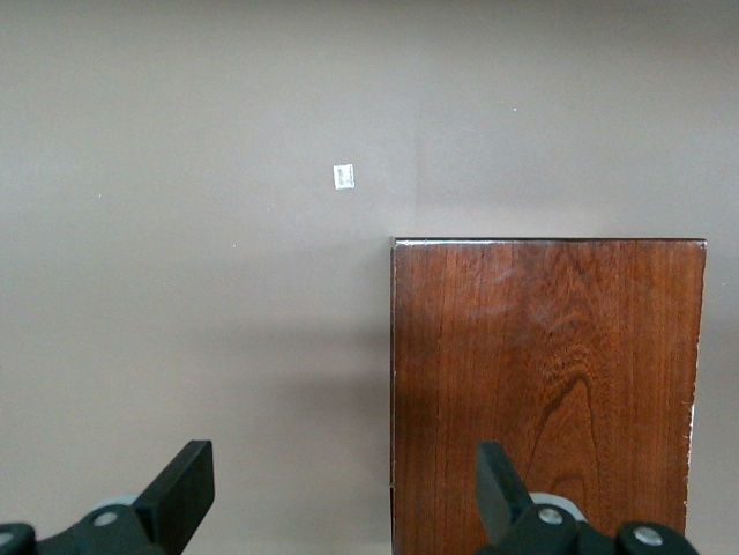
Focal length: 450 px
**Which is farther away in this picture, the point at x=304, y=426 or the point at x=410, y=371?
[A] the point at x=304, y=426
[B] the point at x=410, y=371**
A

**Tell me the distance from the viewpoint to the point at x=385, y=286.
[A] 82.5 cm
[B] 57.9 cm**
B

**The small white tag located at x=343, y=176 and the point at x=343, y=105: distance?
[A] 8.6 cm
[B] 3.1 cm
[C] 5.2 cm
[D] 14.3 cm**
A

